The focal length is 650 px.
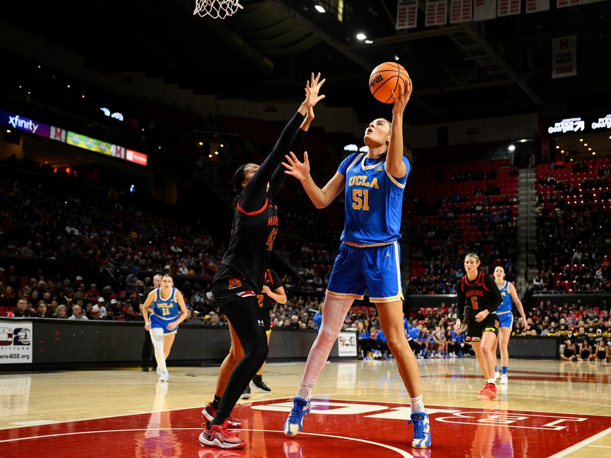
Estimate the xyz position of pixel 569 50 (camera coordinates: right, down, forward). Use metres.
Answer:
(11.77, -7.99, 28.81)

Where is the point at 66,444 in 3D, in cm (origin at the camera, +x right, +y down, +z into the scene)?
(-168, 152, 460)

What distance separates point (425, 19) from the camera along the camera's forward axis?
25780 millimetres

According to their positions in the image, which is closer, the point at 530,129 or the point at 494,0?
the point at 494,0

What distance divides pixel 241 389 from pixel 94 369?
37.1ft

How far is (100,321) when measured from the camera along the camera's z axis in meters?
15.0

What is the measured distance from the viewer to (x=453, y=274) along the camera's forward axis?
34959 mm

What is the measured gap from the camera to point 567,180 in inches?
1483

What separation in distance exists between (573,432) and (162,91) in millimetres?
37266

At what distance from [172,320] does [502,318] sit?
20.4ft

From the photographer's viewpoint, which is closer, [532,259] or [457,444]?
[457,444]

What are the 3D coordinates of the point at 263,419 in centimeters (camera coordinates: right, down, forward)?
(-39, 177, 603)

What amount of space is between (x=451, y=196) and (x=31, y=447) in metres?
38.1

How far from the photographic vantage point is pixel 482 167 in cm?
4177

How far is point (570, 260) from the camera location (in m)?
33.6

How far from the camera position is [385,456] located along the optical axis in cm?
426

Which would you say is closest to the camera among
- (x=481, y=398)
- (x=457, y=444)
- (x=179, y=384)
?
(x=457, y=444)

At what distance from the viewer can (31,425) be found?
557 centimetres

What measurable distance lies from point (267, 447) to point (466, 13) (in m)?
22.4

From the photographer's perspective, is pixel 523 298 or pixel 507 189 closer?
pixel 523 298

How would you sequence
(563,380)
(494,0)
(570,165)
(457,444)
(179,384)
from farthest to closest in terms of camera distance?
(570,165)
(494,0)
(563,380)
(179,384)
(457,444)

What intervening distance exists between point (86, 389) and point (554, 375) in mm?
10484

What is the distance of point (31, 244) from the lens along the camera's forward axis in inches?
889
